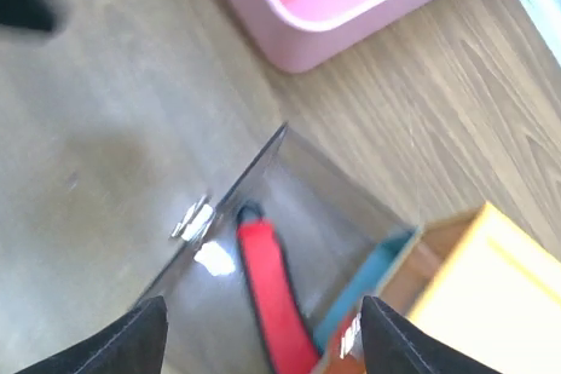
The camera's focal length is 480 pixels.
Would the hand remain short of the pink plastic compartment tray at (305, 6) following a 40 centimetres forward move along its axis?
No
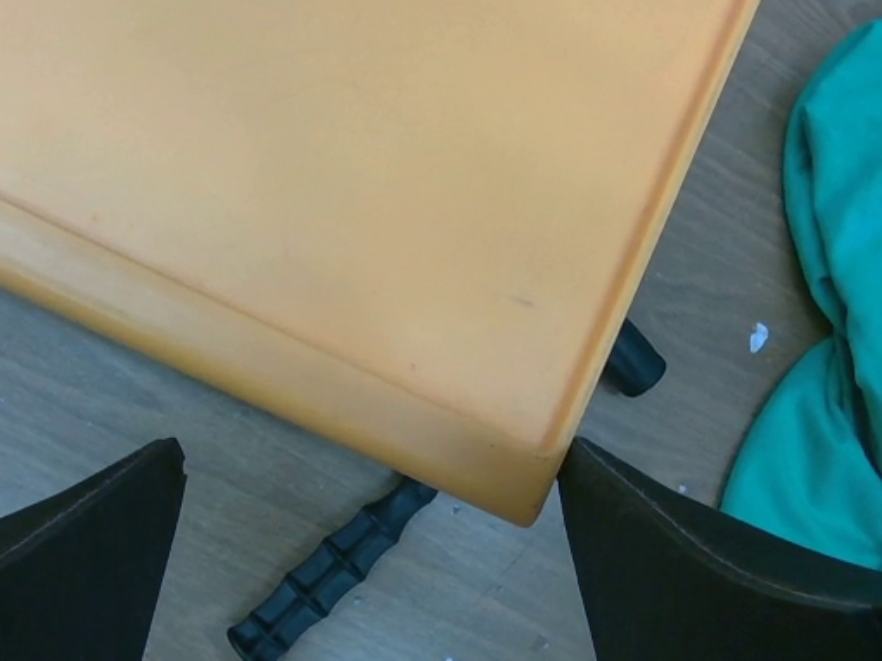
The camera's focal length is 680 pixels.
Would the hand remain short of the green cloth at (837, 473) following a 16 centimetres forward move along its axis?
No
